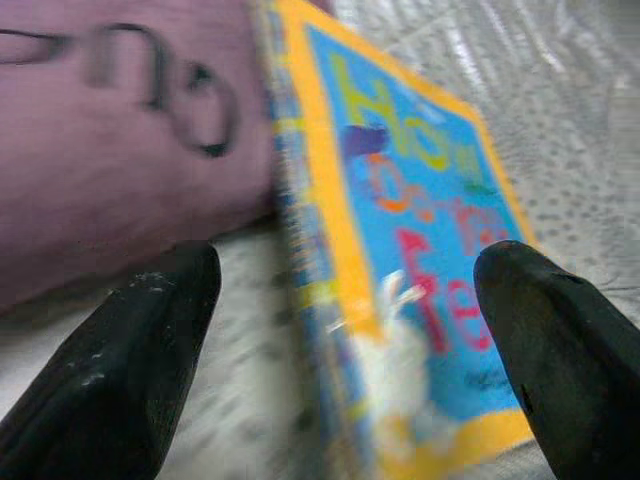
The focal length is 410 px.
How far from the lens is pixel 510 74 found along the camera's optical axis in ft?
1.056

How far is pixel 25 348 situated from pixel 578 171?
1.062 ft

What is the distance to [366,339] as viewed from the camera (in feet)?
0.345

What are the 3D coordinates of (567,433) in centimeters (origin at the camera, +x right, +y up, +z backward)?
(4.1, -3.2, -6.7)

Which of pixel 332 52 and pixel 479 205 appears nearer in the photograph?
pixel 332 52

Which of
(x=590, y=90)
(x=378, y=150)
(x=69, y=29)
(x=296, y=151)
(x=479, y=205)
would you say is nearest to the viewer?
(x=69, y=29)

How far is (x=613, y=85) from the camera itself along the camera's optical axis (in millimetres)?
419

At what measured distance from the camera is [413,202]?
0.151m

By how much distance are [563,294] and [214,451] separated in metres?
0.091

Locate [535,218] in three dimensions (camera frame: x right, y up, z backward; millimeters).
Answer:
(123, 13, -233)

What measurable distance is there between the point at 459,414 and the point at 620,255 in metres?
0.209

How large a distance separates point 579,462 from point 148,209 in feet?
0.297

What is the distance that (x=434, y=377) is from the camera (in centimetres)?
11.1

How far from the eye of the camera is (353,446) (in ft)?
0.308

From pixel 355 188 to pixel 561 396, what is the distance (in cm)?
8.2

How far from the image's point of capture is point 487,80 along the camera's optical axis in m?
0.297

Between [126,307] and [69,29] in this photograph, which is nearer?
[126,307]

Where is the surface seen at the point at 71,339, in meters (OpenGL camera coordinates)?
(-0.038, -0.015, -0.062)

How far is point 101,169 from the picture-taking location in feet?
0.260

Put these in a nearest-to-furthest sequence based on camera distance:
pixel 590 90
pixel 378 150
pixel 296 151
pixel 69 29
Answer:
pixel 69 29
pixel 296 151
pixel 378 150
pixel 590 90

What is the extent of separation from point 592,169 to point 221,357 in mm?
301

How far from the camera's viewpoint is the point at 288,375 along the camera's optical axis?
0.125 meters

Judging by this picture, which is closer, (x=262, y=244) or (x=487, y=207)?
(x=262, y=244)
